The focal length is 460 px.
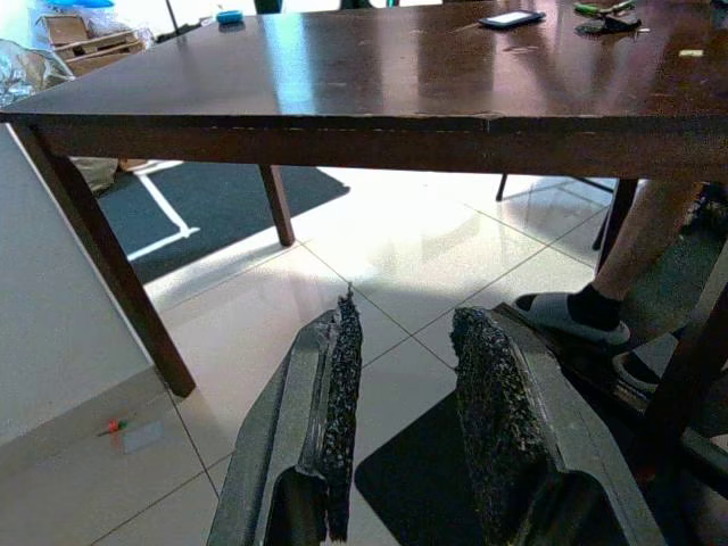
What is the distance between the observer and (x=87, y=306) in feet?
2.92

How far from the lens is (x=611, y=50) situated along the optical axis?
57.6 cm

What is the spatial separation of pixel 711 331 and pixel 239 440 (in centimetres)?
64.1

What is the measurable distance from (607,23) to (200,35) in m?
0.79

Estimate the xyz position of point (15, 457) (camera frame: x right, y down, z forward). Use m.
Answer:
(-0.716, 0.373, 0.917)

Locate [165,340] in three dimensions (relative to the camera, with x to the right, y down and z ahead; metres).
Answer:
(-0.426, 0.143, 0.951)

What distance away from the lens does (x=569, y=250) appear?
1.25m

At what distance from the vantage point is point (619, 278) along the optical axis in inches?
36.78

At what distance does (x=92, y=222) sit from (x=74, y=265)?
12.6 cm

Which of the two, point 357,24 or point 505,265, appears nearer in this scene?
point 357,24

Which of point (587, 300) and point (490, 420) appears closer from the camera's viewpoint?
point (490, 420)

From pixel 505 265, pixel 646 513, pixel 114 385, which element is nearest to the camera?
pixel 646 513

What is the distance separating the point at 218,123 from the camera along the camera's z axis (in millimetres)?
543

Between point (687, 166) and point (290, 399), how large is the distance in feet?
1.55

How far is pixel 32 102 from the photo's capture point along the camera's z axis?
27.46 inches

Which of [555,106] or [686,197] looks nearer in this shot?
[555,106]

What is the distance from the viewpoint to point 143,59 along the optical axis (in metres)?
0.86

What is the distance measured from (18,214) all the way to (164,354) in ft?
1.21

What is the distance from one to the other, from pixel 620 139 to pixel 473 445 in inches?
16.68

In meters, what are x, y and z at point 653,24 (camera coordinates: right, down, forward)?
(0.402, -0.353, 0.650)

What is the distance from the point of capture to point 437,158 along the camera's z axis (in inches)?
19.14

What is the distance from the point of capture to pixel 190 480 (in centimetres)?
89.3

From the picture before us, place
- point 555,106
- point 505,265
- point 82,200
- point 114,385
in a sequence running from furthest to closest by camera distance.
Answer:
point 505,265 > point 114,385 > point 82,200 > point 555,106
